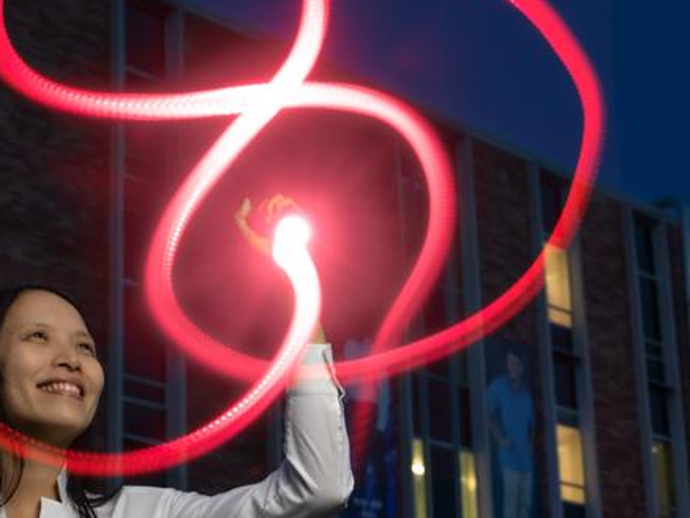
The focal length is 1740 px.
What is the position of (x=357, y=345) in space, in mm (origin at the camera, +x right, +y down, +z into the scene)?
(222, 1500, 30323)

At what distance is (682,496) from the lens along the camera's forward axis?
3958 cm

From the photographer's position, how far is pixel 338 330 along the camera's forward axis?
30.5m

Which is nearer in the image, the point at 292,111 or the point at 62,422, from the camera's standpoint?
the point at 62,422

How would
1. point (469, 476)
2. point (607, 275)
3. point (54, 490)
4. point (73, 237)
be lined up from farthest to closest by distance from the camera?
point (607, 275), point (469, 476), point (73, 237), point (54, 490)

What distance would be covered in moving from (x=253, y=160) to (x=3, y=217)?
534 centimetres

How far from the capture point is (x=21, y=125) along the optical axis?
27281 mm

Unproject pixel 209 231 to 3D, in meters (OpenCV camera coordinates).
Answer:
(-2.23, -0.45, 28.79)

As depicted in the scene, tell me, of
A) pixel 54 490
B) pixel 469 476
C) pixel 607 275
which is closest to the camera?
pixel 54 490

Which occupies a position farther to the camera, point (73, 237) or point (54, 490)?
point (73, 237)

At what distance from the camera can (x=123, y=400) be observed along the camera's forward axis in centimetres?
2712

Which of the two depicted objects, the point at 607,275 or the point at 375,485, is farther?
the point at 607,275

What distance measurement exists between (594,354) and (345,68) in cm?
1016

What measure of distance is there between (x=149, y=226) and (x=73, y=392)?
25316mm

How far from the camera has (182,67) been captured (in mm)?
30152

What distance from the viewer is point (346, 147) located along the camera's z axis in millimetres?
32626

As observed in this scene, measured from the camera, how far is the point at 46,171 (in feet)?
89.8

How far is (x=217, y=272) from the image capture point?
28.6 m

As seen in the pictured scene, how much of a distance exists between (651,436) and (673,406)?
76.5 inches

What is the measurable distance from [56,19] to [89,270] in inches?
165

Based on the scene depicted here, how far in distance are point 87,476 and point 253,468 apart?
25.2m

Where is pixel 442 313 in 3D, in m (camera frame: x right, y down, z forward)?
(1.96, 1.09, 34.84)

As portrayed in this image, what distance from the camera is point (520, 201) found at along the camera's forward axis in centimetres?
3777
